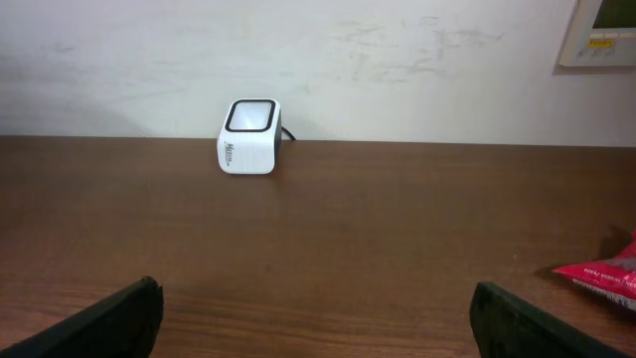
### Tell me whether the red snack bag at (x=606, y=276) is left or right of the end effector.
Right.

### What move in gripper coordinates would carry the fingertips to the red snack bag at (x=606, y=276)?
0.248 meters to the right; 0.119 meters down; 0.143 meters forward.

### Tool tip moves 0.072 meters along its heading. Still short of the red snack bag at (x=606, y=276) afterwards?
yes

